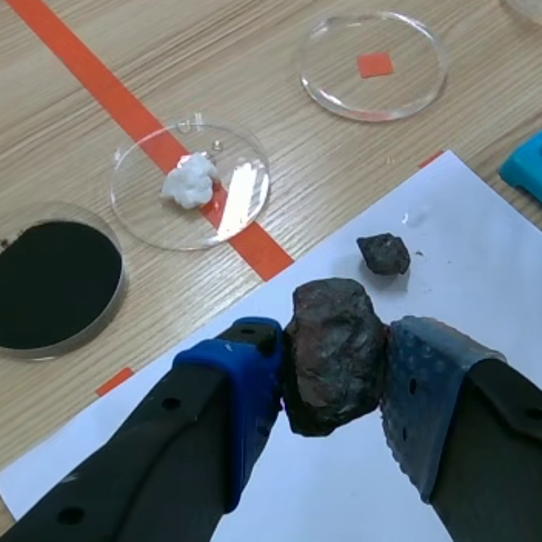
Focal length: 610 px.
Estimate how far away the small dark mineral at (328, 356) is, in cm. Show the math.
True size ≈ 2.3 cm
Endpoints: (288, 356), (385, 358)
Apparent size = √((385 − 288)² + (358 − 356)²) = 97 px
Distance from the camera = focal length × true size / apparent size = 610 × 2.3 / 97 = 14.5 cm
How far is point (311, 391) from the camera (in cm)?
13.9
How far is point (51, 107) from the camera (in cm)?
37.3
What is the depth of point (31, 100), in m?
0.38
